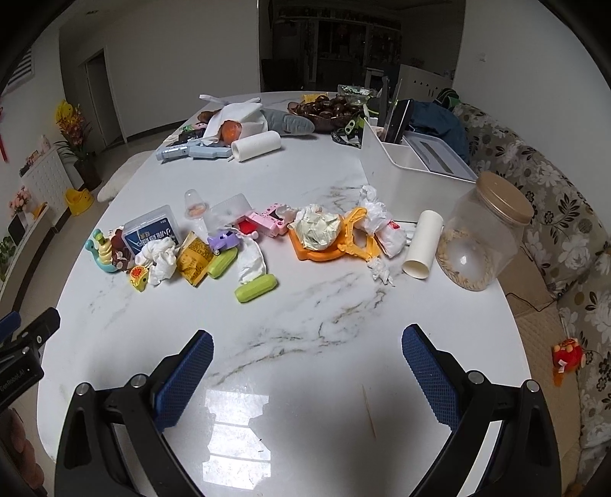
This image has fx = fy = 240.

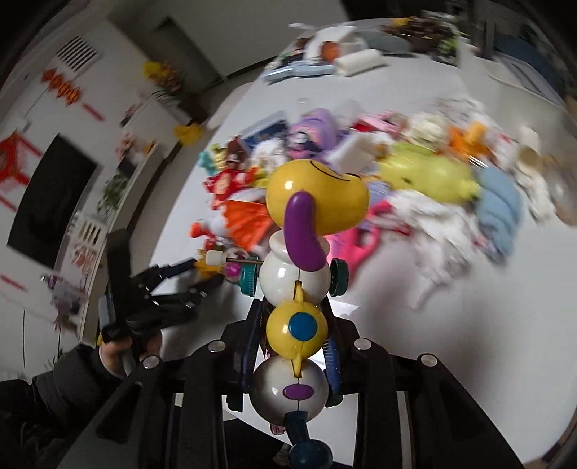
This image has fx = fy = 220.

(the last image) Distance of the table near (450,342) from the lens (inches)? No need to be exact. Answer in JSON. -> {"result_in": 6}
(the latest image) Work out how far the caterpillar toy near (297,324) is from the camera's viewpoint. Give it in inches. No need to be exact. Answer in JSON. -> {"result_in": 3}
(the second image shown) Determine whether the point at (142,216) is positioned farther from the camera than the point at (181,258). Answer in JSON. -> {"result": true}
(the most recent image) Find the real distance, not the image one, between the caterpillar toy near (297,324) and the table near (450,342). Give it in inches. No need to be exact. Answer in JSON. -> {"result_in": 6}
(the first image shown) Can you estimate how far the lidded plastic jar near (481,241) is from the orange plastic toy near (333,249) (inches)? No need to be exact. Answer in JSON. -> {"result_in": 8}
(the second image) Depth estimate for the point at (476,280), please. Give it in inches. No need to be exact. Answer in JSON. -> {"result_in": 6}
